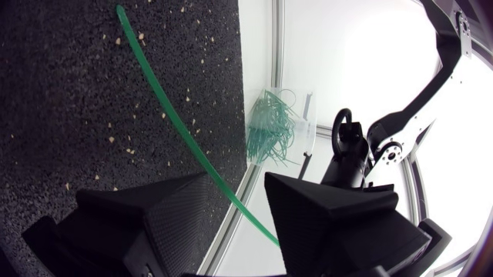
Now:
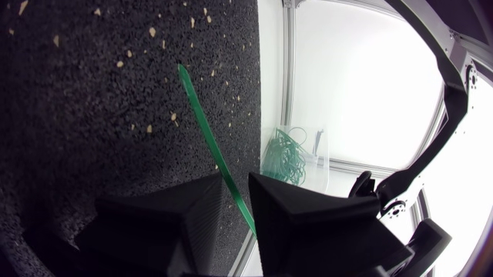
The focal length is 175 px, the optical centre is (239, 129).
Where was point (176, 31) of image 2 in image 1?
out of view
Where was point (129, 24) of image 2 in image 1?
out of view
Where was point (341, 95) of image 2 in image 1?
[333, 62]
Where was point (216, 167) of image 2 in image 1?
[188, 101]
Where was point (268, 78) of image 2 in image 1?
[254, 37]
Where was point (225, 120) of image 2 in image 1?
[198, 57]
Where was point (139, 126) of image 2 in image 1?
[110, 39]
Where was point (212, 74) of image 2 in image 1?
[184, 11]
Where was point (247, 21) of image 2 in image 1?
out of view
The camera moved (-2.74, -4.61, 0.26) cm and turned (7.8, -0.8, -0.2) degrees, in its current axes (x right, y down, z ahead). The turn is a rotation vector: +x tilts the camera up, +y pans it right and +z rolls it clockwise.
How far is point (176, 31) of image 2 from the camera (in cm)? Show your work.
In image 1: out of view, so can't triangulate
Depth: about 9.5 cm
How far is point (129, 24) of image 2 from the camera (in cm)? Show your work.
In image 1: out of view, so can't triangulate
Depth: about 6.2 cm
